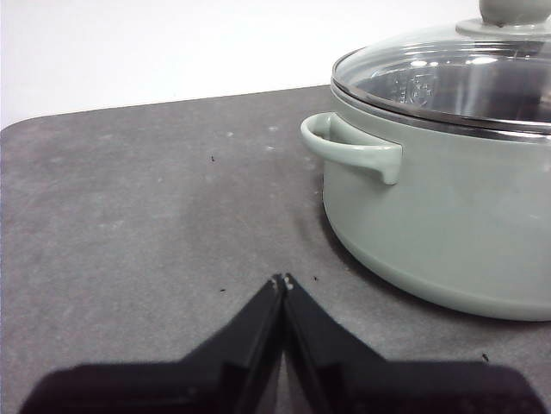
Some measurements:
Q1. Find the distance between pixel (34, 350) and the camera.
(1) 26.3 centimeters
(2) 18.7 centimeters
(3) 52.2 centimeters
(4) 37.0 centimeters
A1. 1

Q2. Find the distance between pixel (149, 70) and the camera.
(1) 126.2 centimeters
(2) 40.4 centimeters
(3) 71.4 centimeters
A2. 3

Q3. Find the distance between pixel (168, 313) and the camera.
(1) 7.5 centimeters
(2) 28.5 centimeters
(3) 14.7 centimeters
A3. 2

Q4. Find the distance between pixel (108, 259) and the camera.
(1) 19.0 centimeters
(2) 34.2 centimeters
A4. 2

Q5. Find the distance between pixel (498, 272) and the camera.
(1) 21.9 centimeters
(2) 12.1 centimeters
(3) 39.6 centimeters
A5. 1

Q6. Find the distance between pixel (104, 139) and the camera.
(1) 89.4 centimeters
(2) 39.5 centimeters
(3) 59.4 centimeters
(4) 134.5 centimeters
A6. 3

